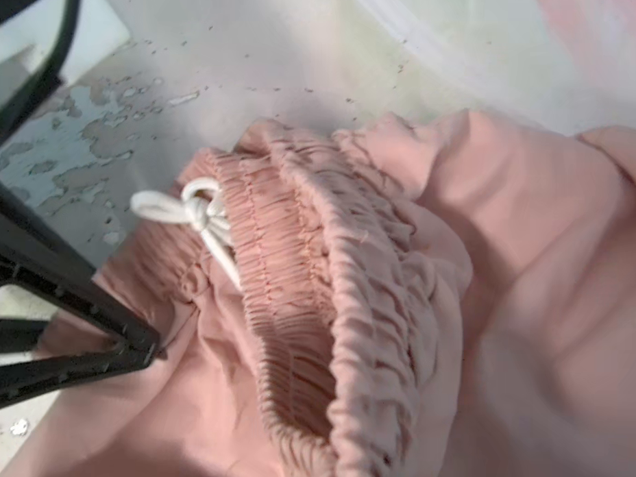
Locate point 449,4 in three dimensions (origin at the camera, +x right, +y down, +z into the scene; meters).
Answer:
(0.077, -0.125, 0.266)

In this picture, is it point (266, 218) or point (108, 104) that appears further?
point (108, 104)

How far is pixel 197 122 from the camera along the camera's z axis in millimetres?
249

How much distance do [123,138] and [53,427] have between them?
5.32 inches

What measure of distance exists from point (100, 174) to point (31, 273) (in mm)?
104

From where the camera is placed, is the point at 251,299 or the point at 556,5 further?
the point at 556,5

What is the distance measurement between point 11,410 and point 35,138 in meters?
0.124

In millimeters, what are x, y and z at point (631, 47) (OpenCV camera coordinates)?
(181, -103, 261)

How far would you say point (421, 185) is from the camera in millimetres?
186

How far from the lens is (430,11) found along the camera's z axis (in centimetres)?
26.5

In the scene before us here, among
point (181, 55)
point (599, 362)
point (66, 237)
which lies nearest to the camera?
point (599, 362)

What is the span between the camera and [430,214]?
0.181 m

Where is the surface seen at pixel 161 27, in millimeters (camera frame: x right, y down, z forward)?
(-85, -108, 262)

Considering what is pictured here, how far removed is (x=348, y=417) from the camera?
86 mm

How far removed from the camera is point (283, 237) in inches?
6.08

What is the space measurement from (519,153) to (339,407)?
14.6 centimetres

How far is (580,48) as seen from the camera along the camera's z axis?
26.0 cm

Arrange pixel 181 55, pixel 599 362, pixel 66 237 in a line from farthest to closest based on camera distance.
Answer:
pixel 181 55
pixel 66 237
pixel 599 362

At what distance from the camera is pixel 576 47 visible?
0.854 feet

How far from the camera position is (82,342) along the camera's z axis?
17.6 cm

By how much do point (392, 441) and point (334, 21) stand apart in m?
0.230

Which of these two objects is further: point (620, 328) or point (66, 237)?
point (66, 237)
